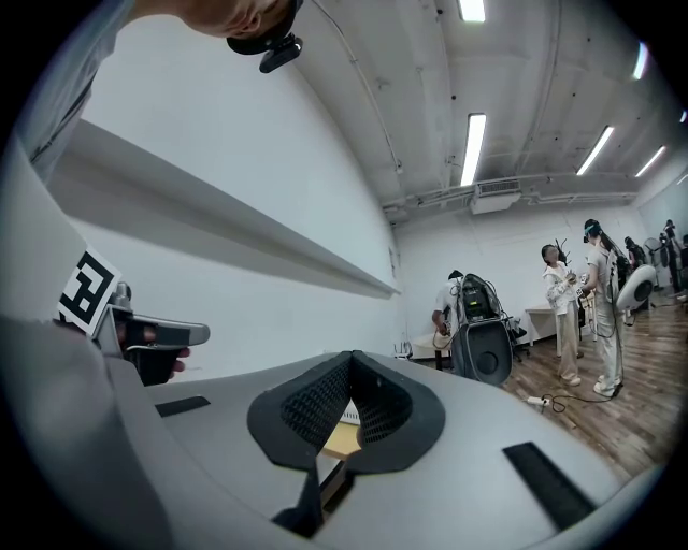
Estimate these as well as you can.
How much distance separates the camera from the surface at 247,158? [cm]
Around 43.8 cm.
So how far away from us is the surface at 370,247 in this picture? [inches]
About 63.6 in from the camera.
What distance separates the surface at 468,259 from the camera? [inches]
Somewhere near 109.6 in.
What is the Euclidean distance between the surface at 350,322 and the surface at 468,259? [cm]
I'd say 284.7 cm.
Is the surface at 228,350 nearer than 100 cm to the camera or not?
Yes
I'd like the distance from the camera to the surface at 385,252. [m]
That's 2.310 m.
